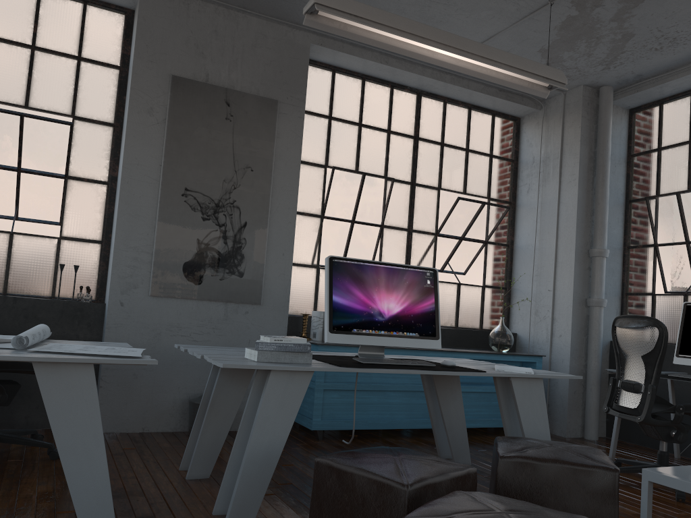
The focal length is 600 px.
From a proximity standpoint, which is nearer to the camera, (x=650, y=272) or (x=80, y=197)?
(x=80, y=197)

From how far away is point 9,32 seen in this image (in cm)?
427

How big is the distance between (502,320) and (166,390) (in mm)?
3086

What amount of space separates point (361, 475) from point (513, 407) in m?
1.64

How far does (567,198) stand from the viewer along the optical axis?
18.5 ft

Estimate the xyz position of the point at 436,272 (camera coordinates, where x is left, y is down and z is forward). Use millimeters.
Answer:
(-535, -17, 3526)

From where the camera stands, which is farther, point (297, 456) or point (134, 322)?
point (134, 322)

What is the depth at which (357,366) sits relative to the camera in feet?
9.19

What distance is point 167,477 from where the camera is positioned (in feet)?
10.5

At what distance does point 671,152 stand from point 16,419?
578cm

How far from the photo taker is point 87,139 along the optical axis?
14.7 ft

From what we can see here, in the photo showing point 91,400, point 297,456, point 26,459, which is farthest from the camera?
point 297,456

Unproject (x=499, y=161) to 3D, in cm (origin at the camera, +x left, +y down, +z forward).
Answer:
(-160, -119, 622)

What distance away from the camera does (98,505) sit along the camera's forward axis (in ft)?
7.56

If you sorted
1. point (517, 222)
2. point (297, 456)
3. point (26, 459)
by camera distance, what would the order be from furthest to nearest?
point (517, 222) > point (297, 456) > point (26, 459)

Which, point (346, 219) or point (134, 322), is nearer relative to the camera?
point (134, 322)

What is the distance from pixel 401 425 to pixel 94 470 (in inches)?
112

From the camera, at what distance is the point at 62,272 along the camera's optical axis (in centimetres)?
437

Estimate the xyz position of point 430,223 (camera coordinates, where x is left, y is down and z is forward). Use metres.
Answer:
(-0.83, -0.51, 5.82)

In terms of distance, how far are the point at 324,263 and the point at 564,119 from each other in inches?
107

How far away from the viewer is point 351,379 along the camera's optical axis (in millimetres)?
4565

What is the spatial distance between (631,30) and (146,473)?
15.0 ft

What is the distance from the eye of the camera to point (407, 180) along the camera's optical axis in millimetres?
5717
